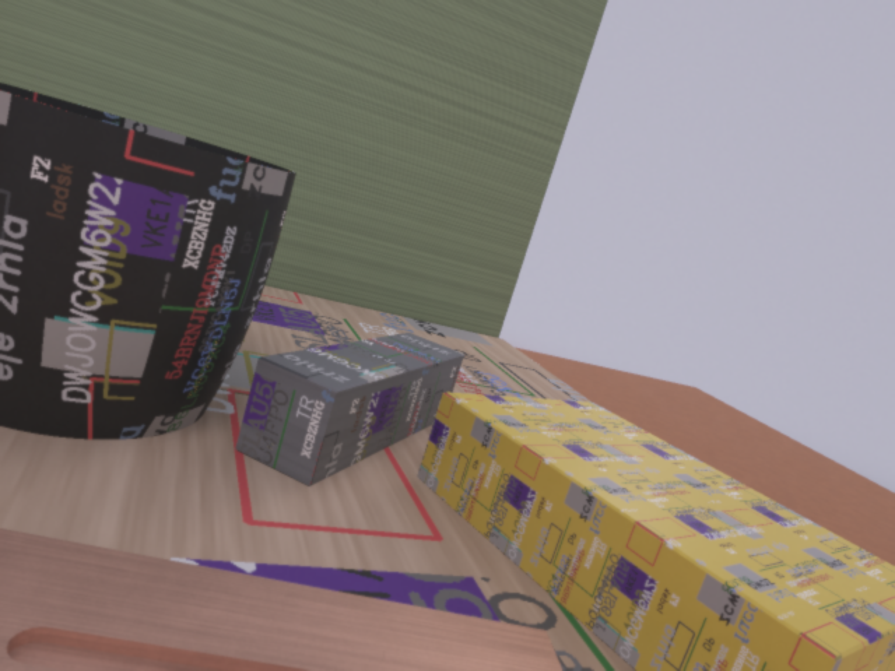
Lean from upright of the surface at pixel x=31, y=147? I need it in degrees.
~0°
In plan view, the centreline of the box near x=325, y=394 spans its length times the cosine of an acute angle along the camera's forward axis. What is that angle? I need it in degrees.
~19°
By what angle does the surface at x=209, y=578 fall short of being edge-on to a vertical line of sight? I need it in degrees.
~90°
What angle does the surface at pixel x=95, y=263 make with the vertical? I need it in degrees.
~3°
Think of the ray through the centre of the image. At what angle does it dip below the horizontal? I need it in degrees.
~11°
